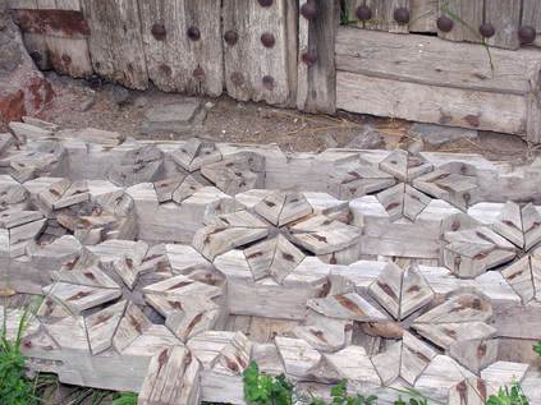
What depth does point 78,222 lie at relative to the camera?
318cm

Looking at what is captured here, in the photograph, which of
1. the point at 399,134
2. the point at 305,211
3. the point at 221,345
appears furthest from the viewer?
the point at 399,134

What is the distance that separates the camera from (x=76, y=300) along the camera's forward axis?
9.14ft

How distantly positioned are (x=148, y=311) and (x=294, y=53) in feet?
5.34

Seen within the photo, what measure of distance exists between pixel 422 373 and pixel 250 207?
0.94 meters

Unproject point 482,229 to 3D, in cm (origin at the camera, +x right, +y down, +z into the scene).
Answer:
(69, 9, 302)

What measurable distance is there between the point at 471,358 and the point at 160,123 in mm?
2123

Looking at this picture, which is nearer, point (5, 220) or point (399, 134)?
point (5, 220)

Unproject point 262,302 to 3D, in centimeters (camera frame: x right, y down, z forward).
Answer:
(-2, 31, 288)

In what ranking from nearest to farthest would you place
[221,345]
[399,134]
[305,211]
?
[221,345] < [305,211] < [399,134]

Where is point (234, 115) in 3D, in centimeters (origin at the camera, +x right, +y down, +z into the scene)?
(-17, -40, 425)

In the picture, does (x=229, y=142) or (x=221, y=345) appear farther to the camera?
(x=229, y=142)

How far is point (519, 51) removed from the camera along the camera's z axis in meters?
3.71

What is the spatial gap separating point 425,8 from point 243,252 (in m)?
1.46

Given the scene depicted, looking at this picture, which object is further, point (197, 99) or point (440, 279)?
point (197, 99)

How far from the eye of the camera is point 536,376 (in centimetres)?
252

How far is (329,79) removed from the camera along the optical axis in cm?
405

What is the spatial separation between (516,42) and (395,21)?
493 millimetres

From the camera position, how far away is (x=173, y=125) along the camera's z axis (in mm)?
4204

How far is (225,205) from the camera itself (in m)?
3.18

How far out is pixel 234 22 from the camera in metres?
4.04

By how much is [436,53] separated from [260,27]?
767 millimetres

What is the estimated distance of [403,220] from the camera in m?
3.09
